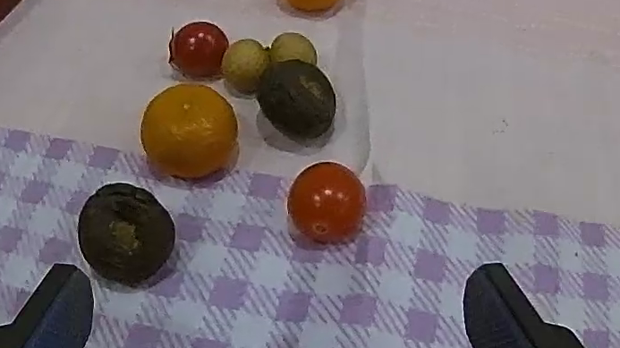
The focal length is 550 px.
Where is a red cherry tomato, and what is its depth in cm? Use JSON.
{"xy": [325, 199], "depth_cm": 20.7}
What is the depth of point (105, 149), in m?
0.252
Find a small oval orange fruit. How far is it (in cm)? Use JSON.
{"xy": [191, 125], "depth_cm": 22.4}
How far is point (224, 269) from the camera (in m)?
0.210
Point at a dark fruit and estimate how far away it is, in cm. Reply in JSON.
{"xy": [126, 231], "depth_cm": 19.8}
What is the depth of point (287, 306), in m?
0.200
